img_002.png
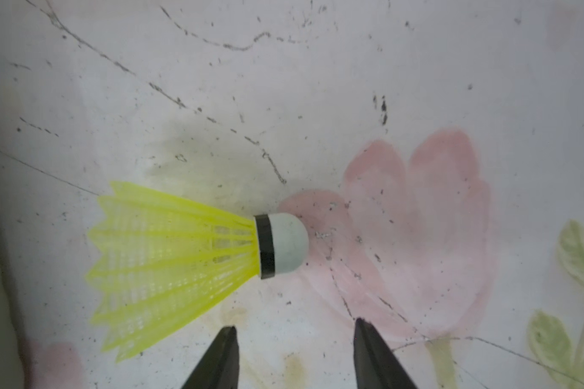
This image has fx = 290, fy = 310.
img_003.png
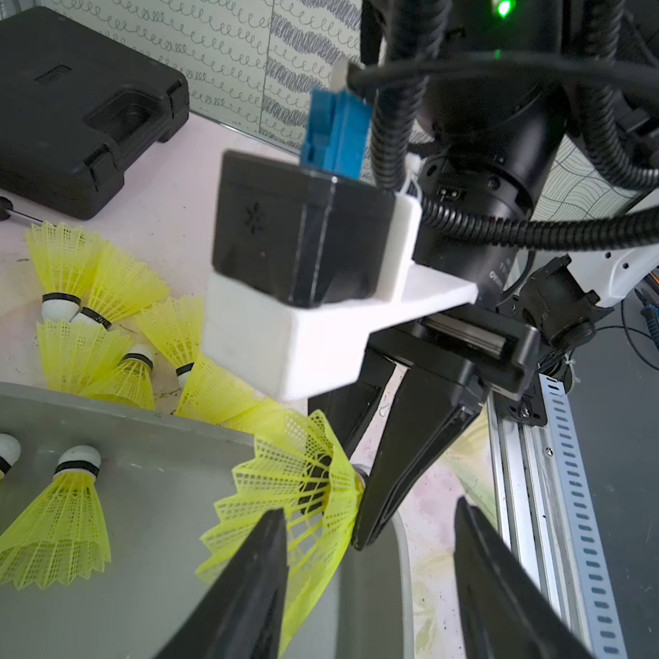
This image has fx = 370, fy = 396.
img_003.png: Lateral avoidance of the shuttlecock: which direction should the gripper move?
Right
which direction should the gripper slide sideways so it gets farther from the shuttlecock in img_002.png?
Right
